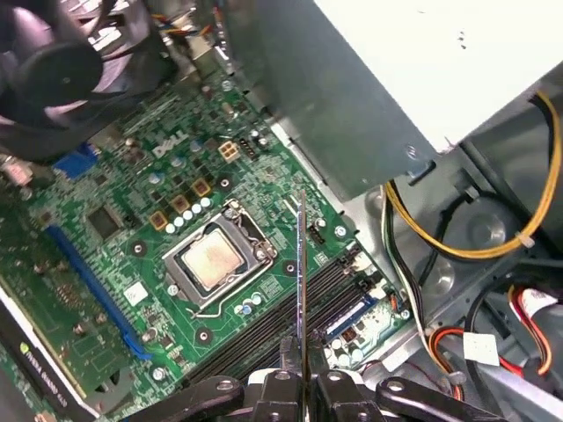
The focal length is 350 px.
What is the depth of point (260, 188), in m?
0.25
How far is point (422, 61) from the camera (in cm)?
10.7
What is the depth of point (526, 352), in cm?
24.6
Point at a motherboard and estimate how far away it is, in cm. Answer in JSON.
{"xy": [149, 258], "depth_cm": 24.1}
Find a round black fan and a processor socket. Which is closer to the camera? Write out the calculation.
Round black fan: at (81, 61), depth ≈ 14.7 cm
Processor socket: at (227, 252), depth ≈ 23.6 cm
Comparison: 14.7 < 23.6
Answer: round black fan
